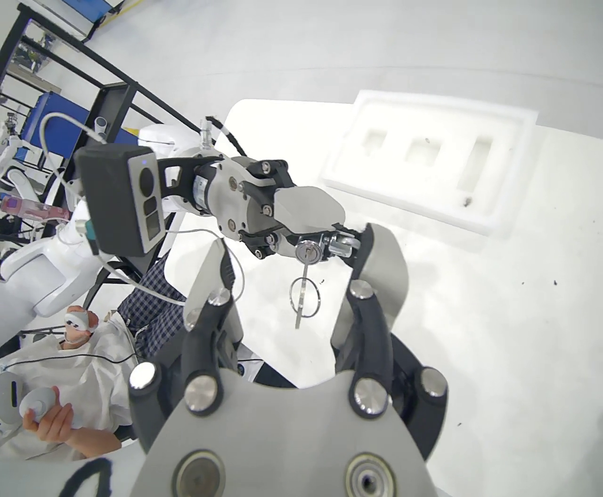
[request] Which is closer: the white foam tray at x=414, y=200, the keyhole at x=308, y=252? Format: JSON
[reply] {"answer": "keyhole"}
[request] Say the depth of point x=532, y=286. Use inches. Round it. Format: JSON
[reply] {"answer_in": 12}
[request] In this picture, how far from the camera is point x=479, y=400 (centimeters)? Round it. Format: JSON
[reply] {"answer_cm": 31}
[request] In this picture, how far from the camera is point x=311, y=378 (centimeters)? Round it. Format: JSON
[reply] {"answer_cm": 43}
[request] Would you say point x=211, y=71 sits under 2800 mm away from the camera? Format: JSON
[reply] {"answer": true}
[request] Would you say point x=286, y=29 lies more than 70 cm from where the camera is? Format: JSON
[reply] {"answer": true}
